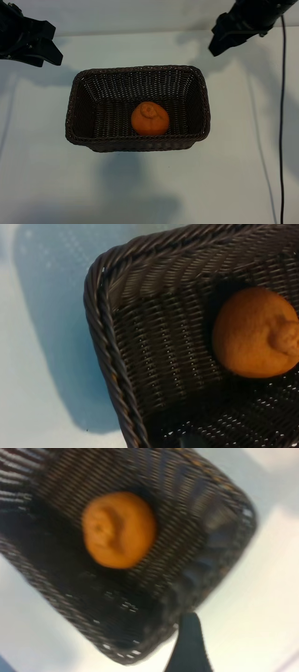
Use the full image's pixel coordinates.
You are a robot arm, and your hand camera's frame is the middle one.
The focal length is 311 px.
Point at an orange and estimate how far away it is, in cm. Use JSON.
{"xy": [258, 335], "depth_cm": 30.3}
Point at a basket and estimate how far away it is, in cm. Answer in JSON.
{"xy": [111, 353], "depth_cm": 22.8}
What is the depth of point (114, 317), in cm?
31.6
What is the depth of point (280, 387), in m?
0.368
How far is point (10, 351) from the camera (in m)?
0.295
